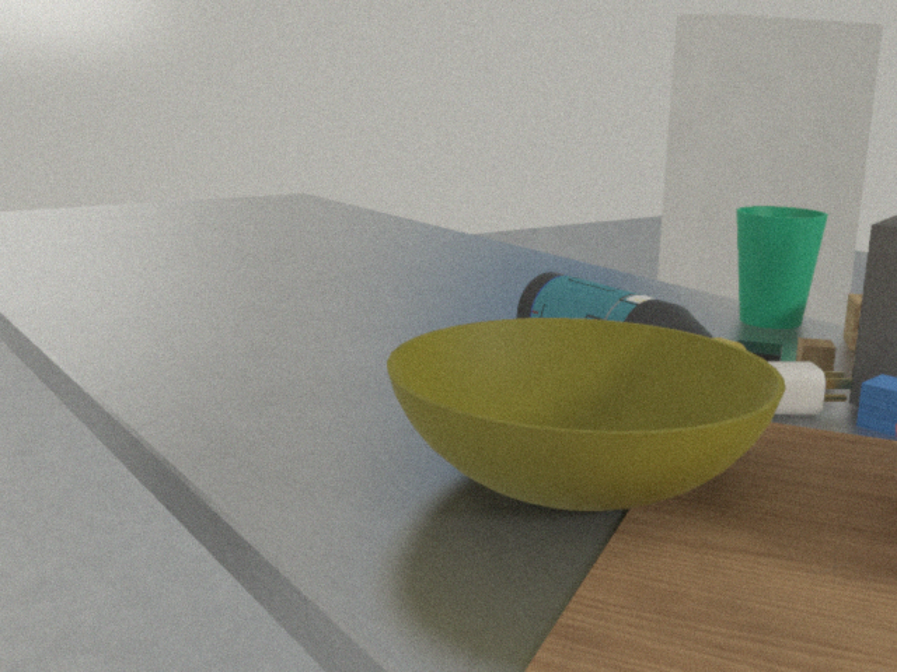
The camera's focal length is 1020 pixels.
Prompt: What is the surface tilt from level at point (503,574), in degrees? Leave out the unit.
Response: 0

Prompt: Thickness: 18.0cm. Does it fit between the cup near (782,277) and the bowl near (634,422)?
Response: Yes

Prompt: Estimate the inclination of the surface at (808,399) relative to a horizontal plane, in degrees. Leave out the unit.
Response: 89

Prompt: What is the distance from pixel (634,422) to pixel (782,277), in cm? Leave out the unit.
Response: 30.0

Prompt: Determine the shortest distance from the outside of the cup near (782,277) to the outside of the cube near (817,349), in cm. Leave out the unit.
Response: 10.3

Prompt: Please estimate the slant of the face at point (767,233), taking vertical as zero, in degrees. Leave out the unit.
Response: 7

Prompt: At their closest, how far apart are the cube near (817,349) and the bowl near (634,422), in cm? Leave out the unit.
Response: 15.9

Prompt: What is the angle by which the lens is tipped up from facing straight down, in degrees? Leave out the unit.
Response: 75

